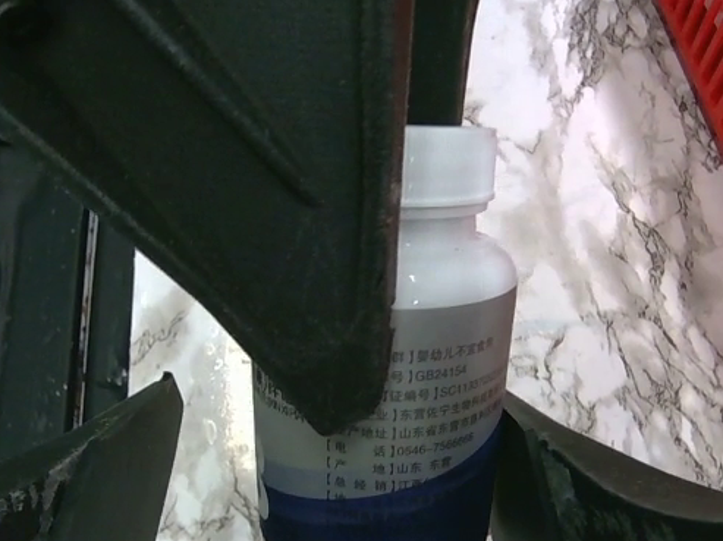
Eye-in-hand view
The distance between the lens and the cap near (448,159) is 3.5 inches.
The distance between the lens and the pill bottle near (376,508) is 3.9 inches.
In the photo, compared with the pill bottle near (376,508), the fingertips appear higher.
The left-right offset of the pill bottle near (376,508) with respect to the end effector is 0.4 inches right.
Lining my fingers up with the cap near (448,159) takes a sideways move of 0.9 inches right.
